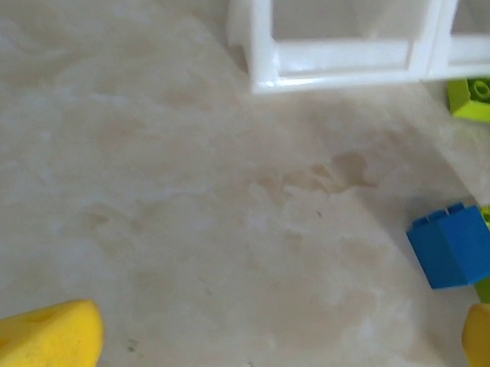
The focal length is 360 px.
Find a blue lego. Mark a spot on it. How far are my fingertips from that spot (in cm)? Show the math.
Where the fingertips would meet: at (283, 320), depth ≈ 9.4 cm
Blue lego: at (457, 250), depth ≈ 20.3 cm
Ahead = object depth - fingertip depth = 20.3 - 9.4 = 10.9 cm
Right of the fingertips ≈ 9.9 cm
Down from the fingertips ≈ 0.1 cm
Straight-line distance = √(ahead² + right² + down²) = √(10.9² + 9.9² + 0.1²) = 14.7 cm
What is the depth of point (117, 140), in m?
0.207
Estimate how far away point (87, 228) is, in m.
0.188
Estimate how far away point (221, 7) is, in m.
0.259
